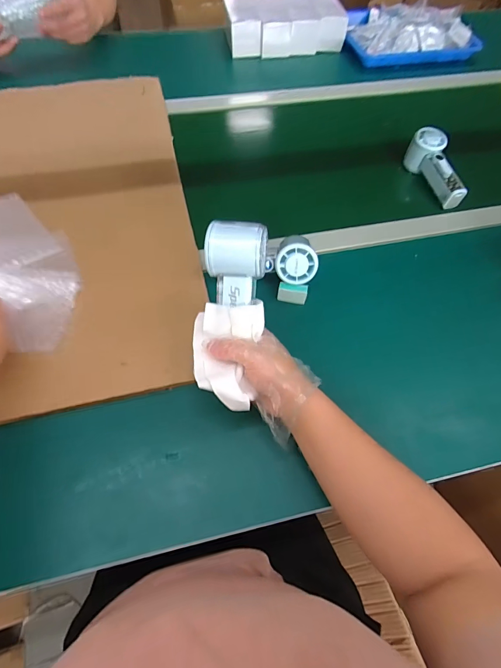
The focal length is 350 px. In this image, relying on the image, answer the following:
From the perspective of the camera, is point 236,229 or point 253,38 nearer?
point 236,229

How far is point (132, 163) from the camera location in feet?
2.17

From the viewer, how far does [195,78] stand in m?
0.94

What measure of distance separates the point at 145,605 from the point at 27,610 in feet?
3.06

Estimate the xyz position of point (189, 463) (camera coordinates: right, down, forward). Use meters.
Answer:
(-0.070, 0.149, 0.406)

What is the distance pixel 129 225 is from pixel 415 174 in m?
0.54

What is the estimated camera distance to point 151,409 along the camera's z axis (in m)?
0.43

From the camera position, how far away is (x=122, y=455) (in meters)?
0.41

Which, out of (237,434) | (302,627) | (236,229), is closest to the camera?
(302,627)

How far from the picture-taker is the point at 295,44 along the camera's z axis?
2.837 feet

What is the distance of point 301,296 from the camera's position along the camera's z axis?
1.646 feet

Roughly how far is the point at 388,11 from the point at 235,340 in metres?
1.09

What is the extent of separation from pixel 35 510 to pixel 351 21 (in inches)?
52.22

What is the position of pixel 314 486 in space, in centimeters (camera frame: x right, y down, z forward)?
(6.9, 16.5, 38.2)

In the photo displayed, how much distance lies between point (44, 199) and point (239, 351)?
0.48 meters

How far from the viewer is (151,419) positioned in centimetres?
42.6

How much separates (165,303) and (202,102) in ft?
1.73

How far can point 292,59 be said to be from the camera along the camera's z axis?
0.89m

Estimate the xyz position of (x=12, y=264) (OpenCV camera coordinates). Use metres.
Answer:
(-0.331, -0.096, 0.492)

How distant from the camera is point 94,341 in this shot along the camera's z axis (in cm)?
46.0

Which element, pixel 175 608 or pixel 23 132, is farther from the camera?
pixel 23 132

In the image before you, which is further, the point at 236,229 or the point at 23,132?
the point at 23,132

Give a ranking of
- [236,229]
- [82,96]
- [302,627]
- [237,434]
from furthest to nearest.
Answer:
[82,96]
[237,434]
[236,229]
[302,627]
